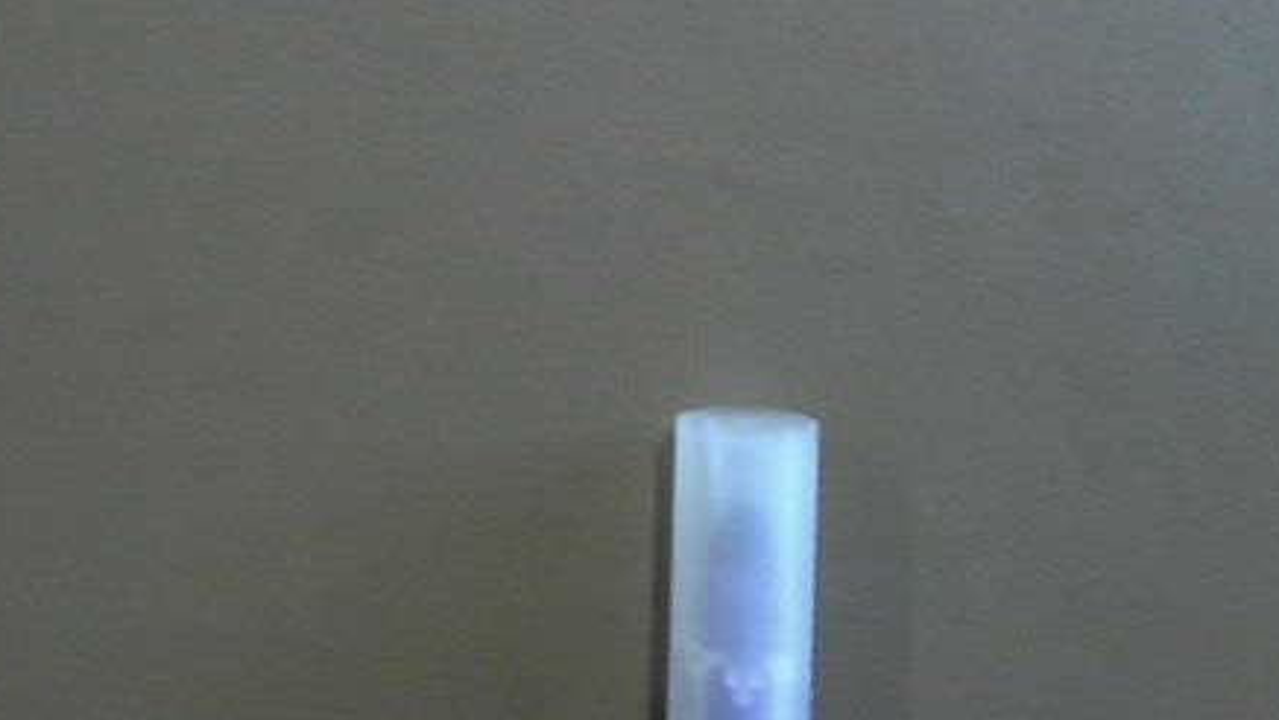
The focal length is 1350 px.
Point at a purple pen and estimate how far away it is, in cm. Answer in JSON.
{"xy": [739, 651], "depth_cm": 14.5}
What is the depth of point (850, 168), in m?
0.155
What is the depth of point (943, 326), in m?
0.156
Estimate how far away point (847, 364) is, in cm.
15.5
